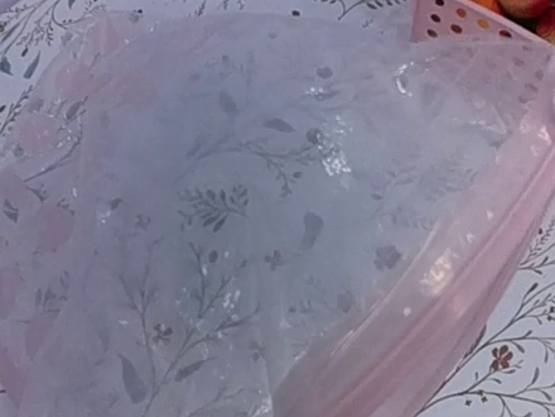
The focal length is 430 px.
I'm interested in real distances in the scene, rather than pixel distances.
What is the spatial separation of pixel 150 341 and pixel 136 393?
0.034 m

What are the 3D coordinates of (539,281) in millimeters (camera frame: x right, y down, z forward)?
(167, 45, 237)

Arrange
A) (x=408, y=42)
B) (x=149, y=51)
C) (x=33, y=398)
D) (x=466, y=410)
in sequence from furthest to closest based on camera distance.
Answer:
(x=149, y=51) → (x=408, y=42) → (x=33, y=398) → (x=466, y=410)

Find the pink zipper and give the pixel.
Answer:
(447, 271)

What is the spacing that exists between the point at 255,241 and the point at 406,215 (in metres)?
0.095

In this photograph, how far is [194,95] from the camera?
303mm

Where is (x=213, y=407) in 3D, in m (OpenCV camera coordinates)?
(-0.038, 0.117, 0.233)

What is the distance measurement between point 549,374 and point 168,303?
0.245 meters

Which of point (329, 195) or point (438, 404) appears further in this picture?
point (329, 195)

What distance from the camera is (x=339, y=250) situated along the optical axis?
0.255m

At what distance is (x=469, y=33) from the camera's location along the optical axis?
9.31 inches

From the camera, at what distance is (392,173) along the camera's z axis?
268 mm

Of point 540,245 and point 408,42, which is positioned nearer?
point 540,245

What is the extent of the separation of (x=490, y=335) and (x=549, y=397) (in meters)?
0.060

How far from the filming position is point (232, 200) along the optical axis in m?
0.274

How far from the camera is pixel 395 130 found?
0.277 metres

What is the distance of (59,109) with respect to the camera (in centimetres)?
31.8

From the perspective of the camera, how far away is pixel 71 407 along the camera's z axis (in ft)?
0.784
